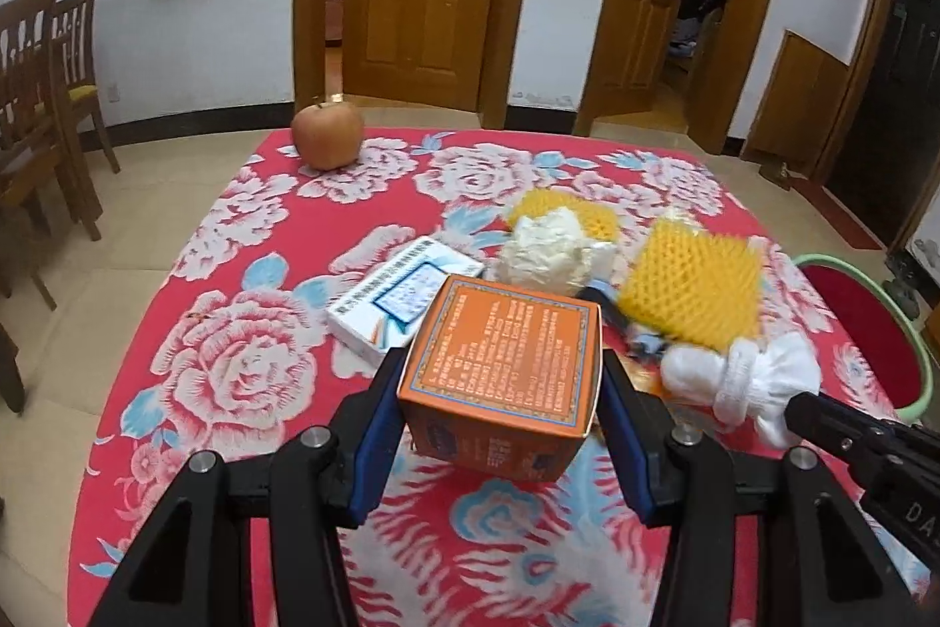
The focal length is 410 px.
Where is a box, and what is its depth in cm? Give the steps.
Position in the image: (502, 364)
Endpoints: (407, 361), (596, 399)
Apparent span = √((596 − 407)² + (399 − 361)²) = 193 px
Actual span ≈ 4.8 cm
Depth = focal length × actual span ÷ apparent span = 410 × 4.8 ÷ 193 = 10.2 cm
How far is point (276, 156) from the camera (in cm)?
36.6
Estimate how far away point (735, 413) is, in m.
0.156
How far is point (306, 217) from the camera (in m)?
0.293
